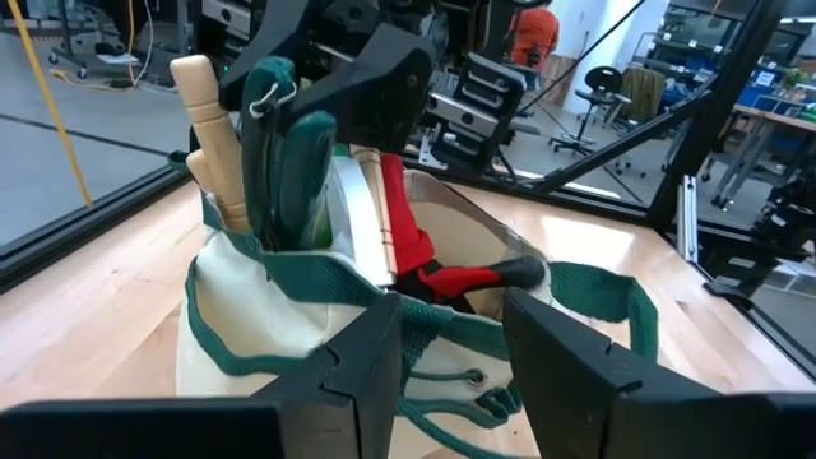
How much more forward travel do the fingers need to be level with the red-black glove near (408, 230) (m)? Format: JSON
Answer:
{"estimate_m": 0.142}
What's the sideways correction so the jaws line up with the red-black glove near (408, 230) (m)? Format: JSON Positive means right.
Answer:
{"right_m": -0.012}
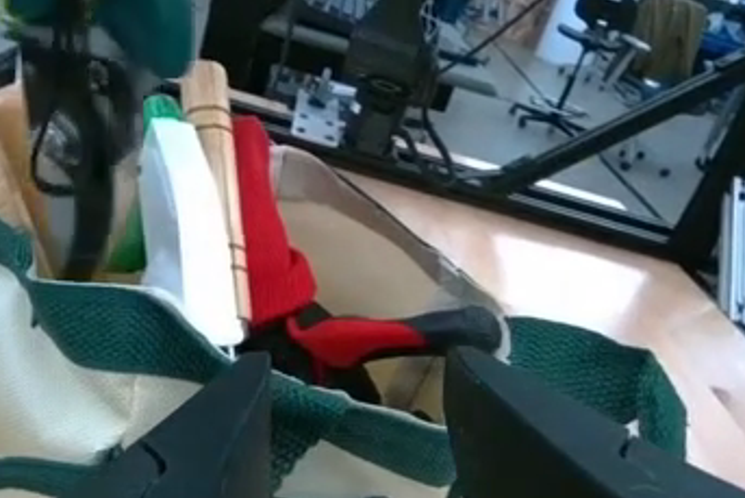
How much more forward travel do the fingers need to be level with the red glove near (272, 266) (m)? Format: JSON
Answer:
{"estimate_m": 0.135}
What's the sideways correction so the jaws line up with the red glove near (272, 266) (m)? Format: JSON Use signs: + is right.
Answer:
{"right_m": -0.016}
